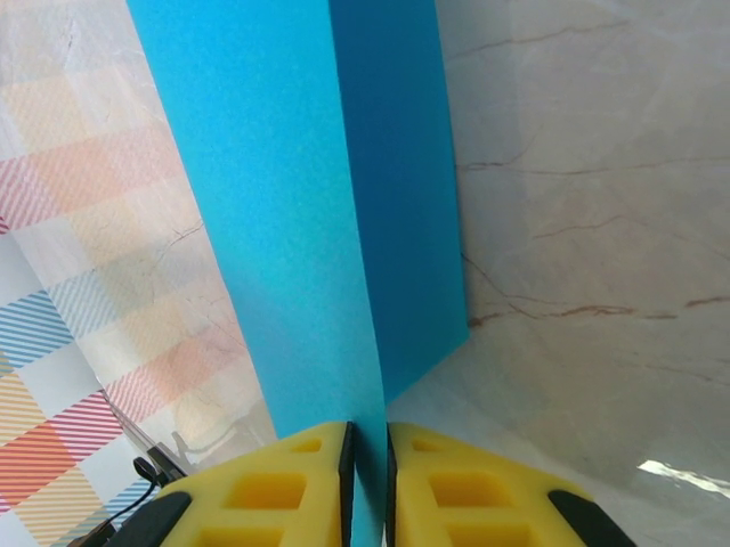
The surface at (221, 34) sits 8.6 cm from the camera.
The surface at (552, 150) sits 6.3 cm from the camera.
The surface at (594, 309) sits 7.0 cm from the camera.
The surface at (648, 382) sits 6.9 cm from the camera.
